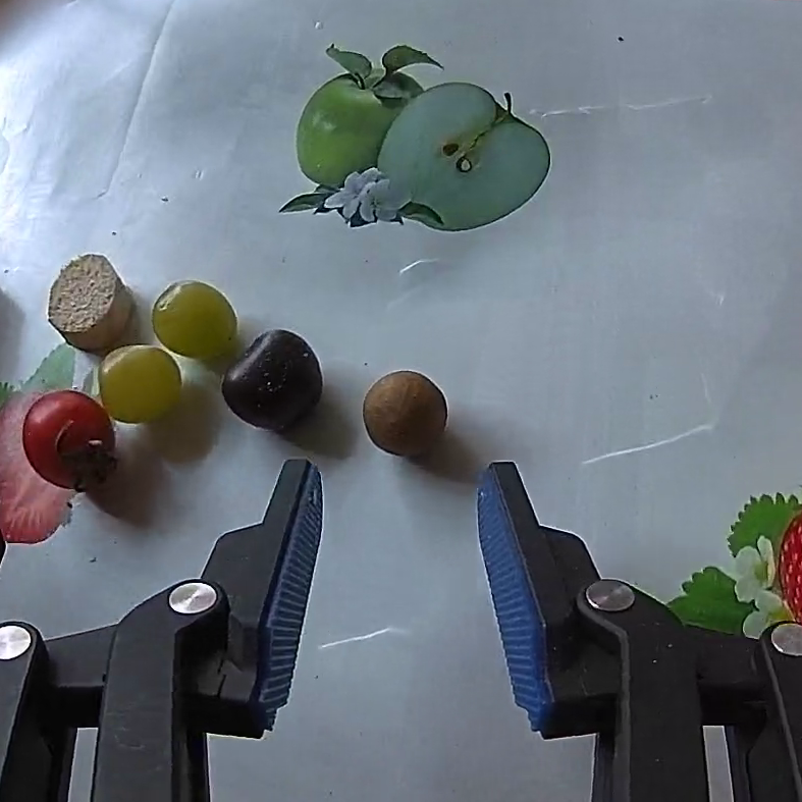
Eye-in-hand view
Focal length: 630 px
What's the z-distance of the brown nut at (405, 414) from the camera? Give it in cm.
About 15.2 centimeters.
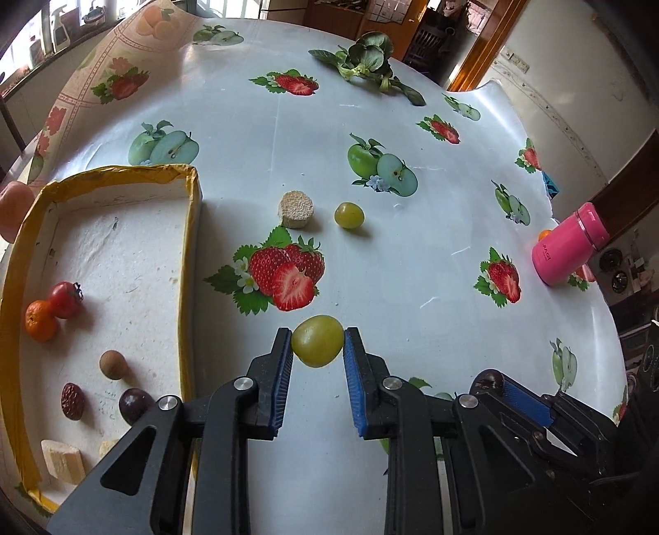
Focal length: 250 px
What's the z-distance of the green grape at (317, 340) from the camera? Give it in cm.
About 10.8 centimeters.
